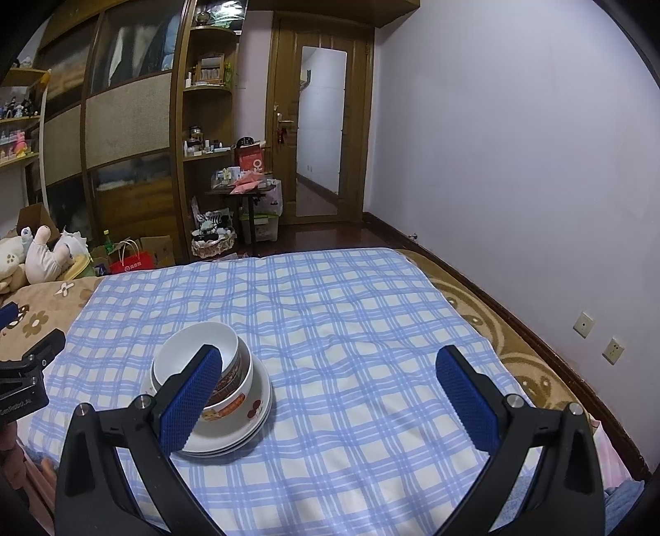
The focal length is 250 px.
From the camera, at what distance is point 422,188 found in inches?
63.81

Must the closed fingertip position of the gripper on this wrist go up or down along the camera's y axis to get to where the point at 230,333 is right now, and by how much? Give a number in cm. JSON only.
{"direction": "down", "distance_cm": 3.6}

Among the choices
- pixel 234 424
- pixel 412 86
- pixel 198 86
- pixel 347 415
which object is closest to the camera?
pixel 234 424

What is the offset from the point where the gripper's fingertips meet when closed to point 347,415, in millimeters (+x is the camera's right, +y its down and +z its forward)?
(22, 147, 163)

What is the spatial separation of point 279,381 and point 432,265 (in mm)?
548

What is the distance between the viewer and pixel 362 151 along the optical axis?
2.122 m

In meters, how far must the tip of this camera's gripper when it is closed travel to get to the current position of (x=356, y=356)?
0.261

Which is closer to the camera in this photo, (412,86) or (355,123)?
(412,86)

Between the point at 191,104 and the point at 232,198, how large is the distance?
0.750 metres

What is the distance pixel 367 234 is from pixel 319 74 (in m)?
1.520

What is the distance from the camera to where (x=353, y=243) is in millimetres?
2033

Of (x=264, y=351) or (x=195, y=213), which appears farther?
(x=195, y=213)

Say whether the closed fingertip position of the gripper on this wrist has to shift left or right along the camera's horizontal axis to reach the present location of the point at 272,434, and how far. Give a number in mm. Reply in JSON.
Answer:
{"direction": "left", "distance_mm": 72}

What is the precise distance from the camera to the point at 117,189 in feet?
3.780

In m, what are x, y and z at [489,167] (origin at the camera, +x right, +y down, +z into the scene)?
(0.840, -0.554, 1.056)

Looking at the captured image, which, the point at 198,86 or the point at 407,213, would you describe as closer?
the point at 198,86

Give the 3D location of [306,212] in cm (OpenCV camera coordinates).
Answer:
(-21.0, -55.9, 231.0)

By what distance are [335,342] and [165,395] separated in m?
0.346

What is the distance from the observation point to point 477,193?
1.180m

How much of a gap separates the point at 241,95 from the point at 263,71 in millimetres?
277

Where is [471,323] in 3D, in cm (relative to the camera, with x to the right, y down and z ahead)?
(29.5, 10.5, 46.4)

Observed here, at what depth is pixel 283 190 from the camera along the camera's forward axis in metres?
2.074

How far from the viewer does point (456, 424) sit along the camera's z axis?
0.259m

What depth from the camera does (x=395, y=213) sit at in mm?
2004

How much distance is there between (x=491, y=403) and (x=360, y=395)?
0.284 meters

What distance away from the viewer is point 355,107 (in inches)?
75.03

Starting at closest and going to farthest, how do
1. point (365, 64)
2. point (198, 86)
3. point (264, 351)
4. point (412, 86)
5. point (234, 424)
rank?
point (234, 424)
point (264, 351)
point (198, 86)
point (412, 86)
point (365, 64)
